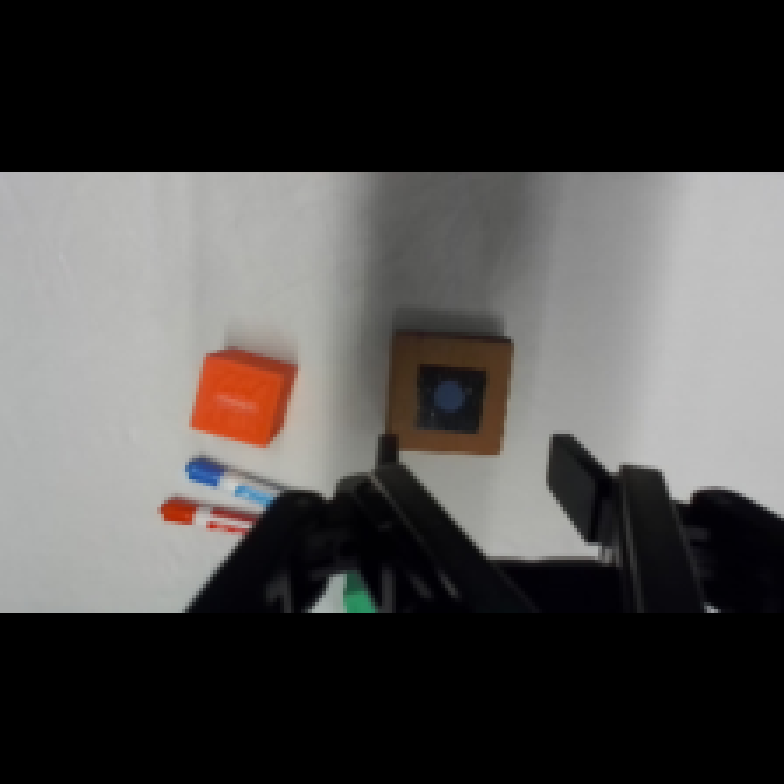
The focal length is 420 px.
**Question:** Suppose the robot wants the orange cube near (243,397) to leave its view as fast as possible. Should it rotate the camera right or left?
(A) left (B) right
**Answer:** B

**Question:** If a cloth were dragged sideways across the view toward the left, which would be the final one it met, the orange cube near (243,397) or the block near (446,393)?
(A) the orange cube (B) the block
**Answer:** A

